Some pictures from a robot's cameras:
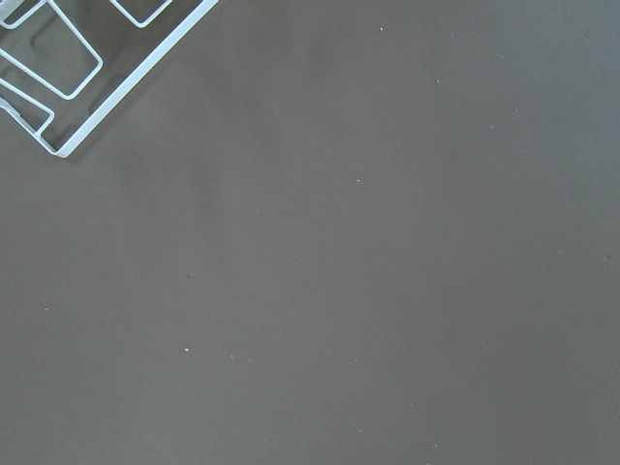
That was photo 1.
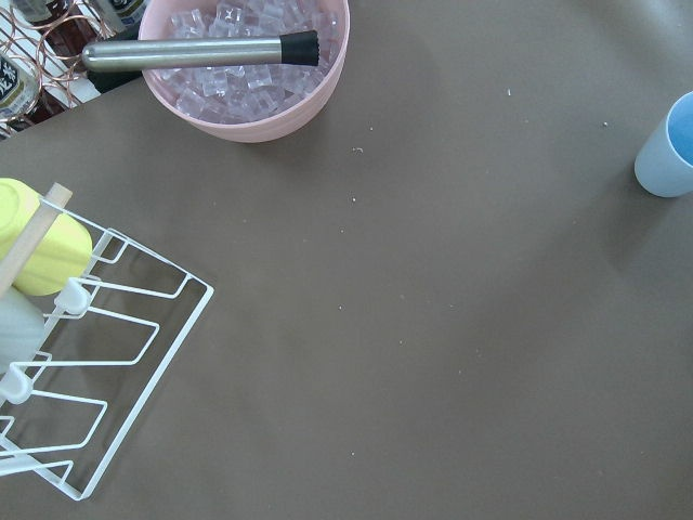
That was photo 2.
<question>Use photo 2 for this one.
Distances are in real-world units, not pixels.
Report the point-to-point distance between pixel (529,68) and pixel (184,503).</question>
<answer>54.8 cm</answer>
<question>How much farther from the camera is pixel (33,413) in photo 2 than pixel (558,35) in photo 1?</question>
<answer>10.9 cm</answer>
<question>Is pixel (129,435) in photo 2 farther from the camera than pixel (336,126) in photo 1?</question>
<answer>yes</answer>
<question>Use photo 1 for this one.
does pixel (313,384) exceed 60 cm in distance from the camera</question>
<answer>no</answer>
